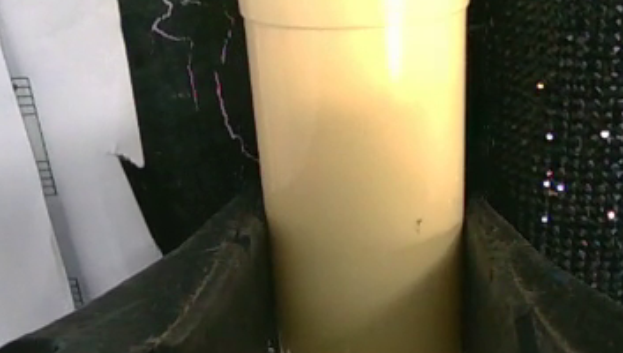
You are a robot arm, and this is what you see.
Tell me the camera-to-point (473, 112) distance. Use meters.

0.136

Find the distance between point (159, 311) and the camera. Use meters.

0.091

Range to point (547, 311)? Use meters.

0.086

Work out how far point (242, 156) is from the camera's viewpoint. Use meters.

0.151

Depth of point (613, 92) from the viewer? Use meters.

0.121

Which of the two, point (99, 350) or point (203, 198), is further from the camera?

point (203, 198)

